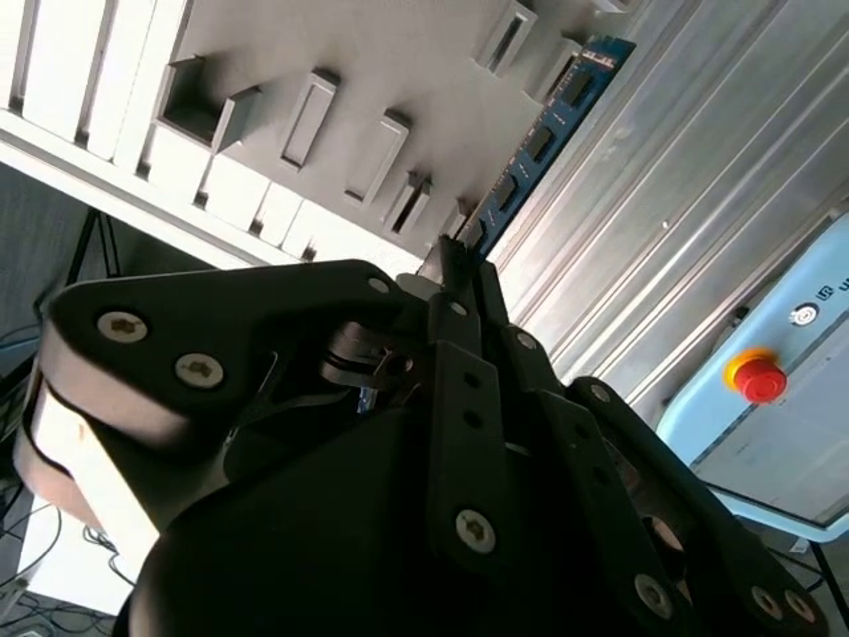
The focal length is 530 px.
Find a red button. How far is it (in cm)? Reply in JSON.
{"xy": [759, 378], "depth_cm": 33.8}
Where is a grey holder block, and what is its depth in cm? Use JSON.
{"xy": [514, 25], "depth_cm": 26.6}
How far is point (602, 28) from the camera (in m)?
0.286
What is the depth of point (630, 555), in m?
0.074
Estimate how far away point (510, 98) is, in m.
0.305
